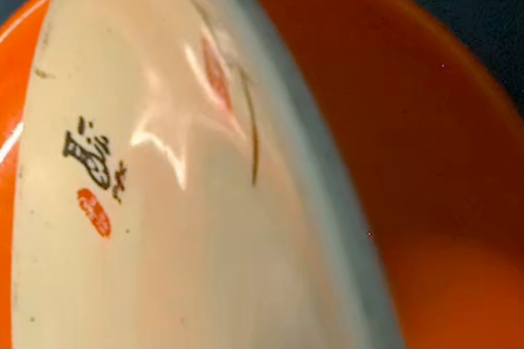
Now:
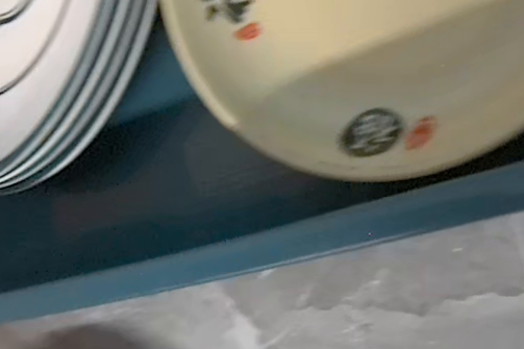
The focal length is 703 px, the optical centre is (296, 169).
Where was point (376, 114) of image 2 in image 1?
out of view
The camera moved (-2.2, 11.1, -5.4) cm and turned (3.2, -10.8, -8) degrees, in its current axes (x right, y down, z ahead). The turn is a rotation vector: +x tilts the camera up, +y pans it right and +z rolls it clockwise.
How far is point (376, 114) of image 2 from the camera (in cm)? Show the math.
In image 1: out of view, so can't triangulate
Depth ≈ 19.9 cm
